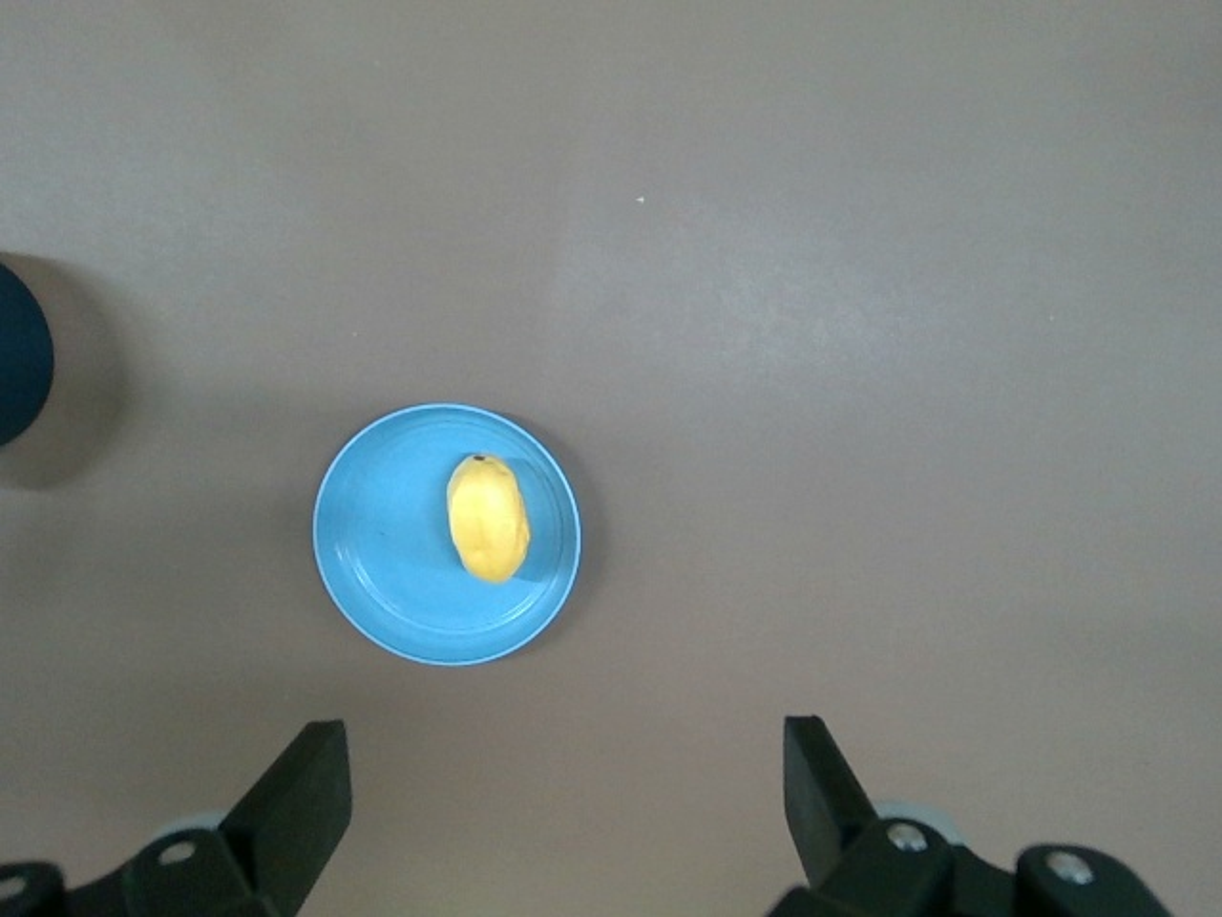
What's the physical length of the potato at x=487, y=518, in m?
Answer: 0.090 metres
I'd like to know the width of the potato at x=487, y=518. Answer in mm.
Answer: 53 millimetres
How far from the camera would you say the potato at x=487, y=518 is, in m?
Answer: 0.500 metres
